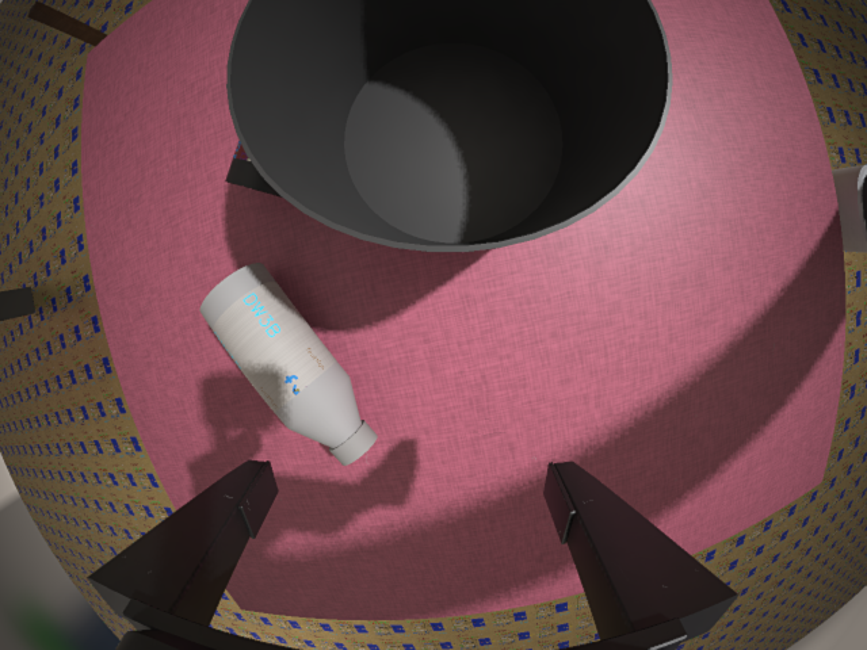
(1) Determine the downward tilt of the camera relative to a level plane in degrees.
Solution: About 79°.
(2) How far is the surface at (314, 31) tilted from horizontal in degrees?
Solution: About 89°.
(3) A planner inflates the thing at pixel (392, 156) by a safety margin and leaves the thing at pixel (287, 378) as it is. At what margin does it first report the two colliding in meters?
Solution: About 0.07 meters.
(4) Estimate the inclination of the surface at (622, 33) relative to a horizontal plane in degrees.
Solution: About 90°.
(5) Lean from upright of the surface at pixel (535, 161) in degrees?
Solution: About 90°.
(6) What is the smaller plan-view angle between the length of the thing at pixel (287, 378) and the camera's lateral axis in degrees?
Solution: About 52°.
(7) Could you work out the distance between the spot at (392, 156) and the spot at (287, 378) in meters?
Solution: About 0.15 meters.
